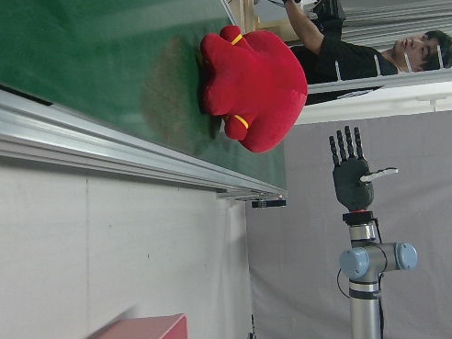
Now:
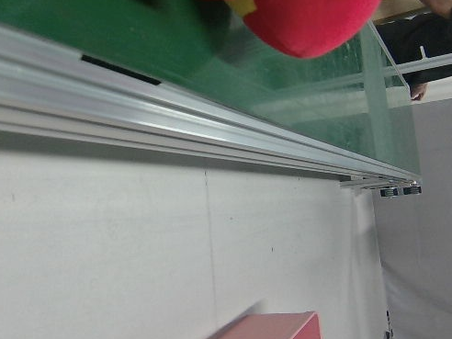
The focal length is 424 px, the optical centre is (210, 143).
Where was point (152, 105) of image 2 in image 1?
[42, 122]
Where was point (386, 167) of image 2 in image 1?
[255, 182]
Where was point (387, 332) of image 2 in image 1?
[250, 333]
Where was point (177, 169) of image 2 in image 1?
[58, 176]
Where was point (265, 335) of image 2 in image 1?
[136, 338]
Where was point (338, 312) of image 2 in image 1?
[207, 316]
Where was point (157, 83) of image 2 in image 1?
[49, 104]
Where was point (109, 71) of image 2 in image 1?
[6, 92]
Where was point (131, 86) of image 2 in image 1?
[25, 107]
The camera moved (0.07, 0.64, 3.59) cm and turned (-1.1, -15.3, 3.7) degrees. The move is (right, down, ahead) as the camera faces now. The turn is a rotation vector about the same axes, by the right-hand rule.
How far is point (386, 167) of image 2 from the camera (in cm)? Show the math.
Same point in image 1: (255, 182)
Lens distortion: small
With the camera's turn undone = (255, 182) rotated by (1.1, 15.3, -3.7) degrees = (378, 169)
Shift in x = 378 - 386 = -8 px, too small to triangulate
Depth by eye ≈ 72.4 cm
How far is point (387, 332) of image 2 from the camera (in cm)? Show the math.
Same point in image 1: (250, 333)
Lens distortion: small
With the camera's turn undone = (250, 333) rotated by (1.1, 15.3, -3.7) degrees = (382, 329)
Shift in x = 382 - 387 = -5 px, too small to triangulate
Depth by eye ≈ 145.8 cm
